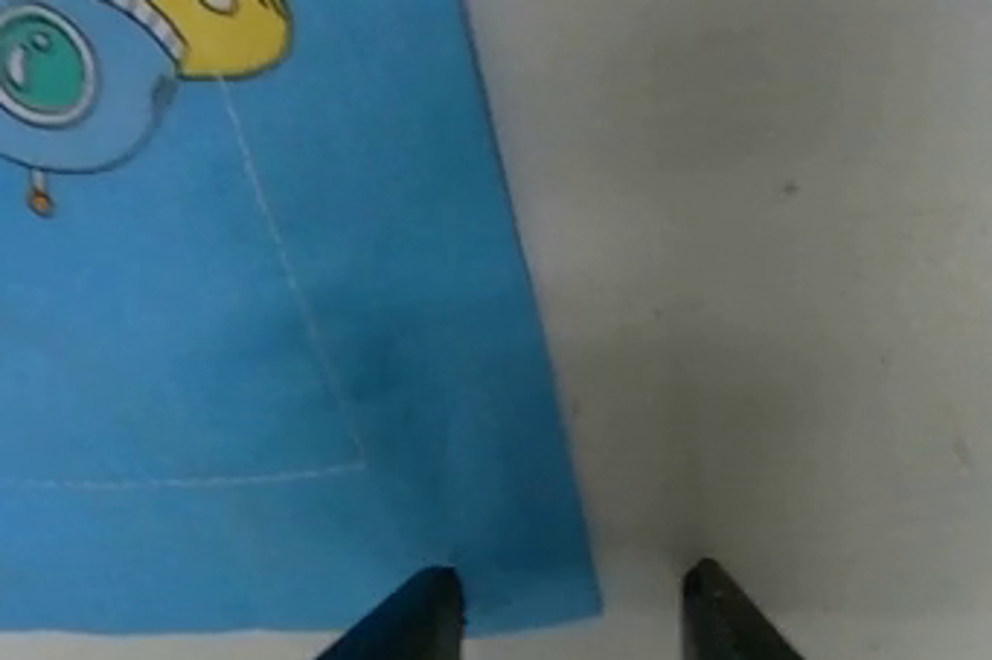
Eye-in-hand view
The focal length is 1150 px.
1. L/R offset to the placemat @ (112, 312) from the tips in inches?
left by 2
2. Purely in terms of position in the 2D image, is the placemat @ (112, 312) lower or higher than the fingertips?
higher
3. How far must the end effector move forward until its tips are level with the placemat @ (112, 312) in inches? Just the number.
1
